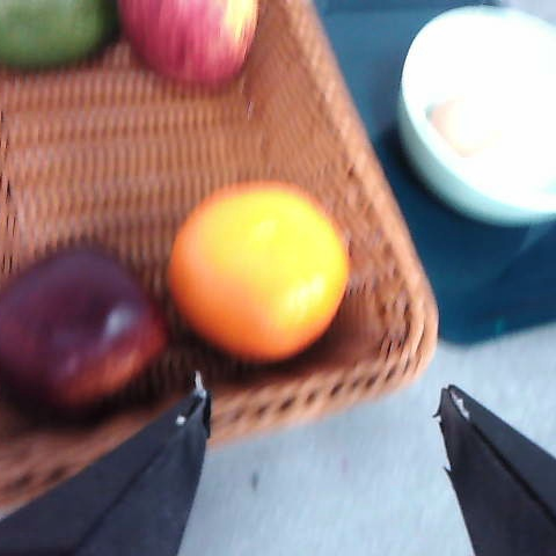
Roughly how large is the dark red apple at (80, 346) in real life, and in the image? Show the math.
True size ≈ 5.4 cm
Edges: (23, 272), (115, 391)
Size in the image = √((115 - 23)² + (391 - 272)²) = 150 px
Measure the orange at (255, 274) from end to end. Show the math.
True size ≈ 7.5 cm
Edges: (213, 342), (306, 195)
Size in the image = √((306 - 213)² + (342 - 195)²) = 174 px
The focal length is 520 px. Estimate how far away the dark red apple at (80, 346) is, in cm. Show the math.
Distance = focal length × true size / size in the image = 520 × 5.4 / 150 = 18.7 cm
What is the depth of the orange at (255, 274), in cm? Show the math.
Distance = focal length × true size / size in the image = 520 × 7.5 / 174 = 22.4 cm
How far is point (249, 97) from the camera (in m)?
0.31
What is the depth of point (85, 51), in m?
0.28
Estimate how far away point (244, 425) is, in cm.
19.3
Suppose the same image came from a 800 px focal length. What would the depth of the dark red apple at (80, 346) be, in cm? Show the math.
Distance = focal length × true size / size in the image = 800 × 5.4 / 150 = 28.8 cm
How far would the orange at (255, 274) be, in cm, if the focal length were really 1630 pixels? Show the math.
Distance = focal length × true size / size in the image = 1630 × 7.5 / 174 = 70.3 cm
